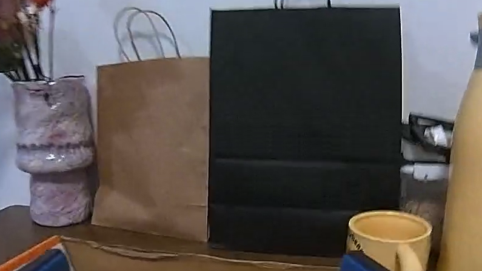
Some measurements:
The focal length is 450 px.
The depth of the brown paper bag at 152,148 relative to the yellow mug at 390,245, from the camera's perspective: farther.
The yellow mug at 390,245 sits, compared with the brown paper bag at 152,148, to the right in the photo.
The yellow mug at 390,245 sits, compared with the black paper bag at 305,130, to the right in the photo.
Sliding the yellow mug at 390,245 over to the brown paper bag at 152,148 would move it in the image in this vertical direction: up.
